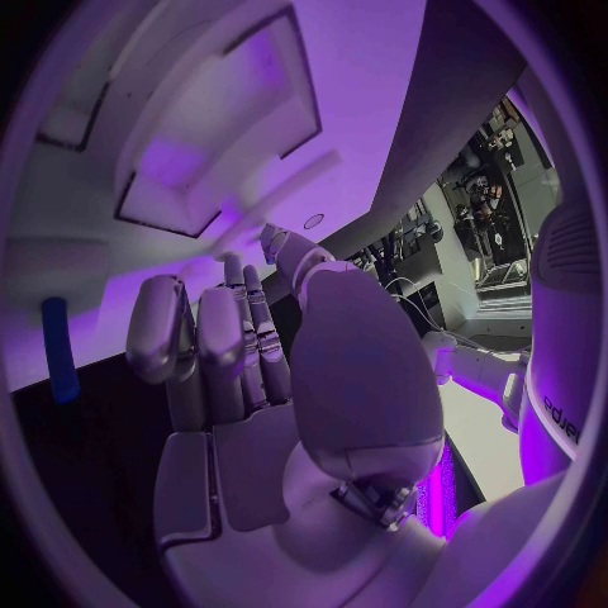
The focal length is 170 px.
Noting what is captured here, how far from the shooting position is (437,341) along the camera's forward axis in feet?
1.230

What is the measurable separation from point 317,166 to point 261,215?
46 millimetres

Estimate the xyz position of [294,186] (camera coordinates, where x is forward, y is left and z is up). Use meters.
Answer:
(0.102, 0.003, 0.061)

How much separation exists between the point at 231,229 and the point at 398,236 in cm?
147.4

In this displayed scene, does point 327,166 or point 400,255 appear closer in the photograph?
point 327,166

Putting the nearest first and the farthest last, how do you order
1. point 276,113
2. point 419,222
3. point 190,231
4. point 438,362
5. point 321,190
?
1. point 276,113
2. point 190,231
3. point 321,190
4. point 438,362
5. point 419,222

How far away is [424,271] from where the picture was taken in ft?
4.041

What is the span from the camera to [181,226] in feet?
0.190

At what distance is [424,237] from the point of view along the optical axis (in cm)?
120.0

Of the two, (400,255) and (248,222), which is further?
(400,255)

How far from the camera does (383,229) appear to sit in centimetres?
46.8

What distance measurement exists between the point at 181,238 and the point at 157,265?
28 millimetres

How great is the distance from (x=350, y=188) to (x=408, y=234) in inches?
59.13

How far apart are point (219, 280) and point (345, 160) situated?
15.0 centimetres

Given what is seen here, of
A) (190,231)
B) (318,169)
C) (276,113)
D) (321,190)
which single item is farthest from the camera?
(321,190)

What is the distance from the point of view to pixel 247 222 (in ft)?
0.365

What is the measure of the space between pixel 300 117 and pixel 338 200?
0.416 feet

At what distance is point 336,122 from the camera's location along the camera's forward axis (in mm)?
70

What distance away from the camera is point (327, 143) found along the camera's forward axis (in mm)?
83

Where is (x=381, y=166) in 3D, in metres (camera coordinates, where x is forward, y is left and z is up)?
(0.134, -0.080, 0.107)

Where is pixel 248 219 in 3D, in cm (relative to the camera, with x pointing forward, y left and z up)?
(11.0, 3.5, 4.7)

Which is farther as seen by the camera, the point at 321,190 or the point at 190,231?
the point at 321,190

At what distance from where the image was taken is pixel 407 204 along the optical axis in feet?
1.046
